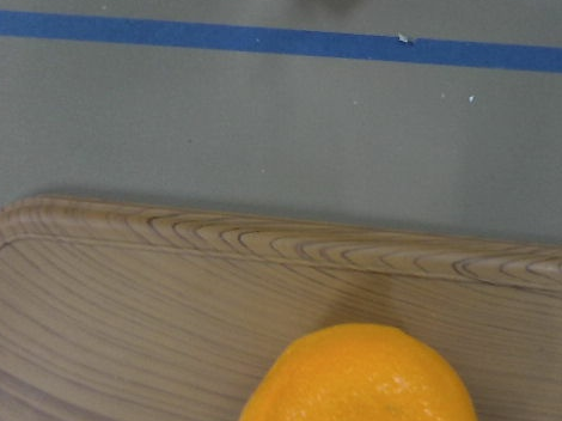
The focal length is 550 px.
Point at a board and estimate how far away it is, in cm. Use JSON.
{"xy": [115, 309], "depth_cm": 20.5}
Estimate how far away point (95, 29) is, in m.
0.218
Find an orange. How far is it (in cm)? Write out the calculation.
Position in the image: (356, 388)
Edge pixels: (258, 386), (465, 386)
Size in pixels = 465 - 258 = 207 px
True size ≈ 6.7 cm
Depth = focal length · true size / size in pixels = 550 · 6.7 / 207 = 17.8 cm
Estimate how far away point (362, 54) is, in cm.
22.0
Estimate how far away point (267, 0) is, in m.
0.219
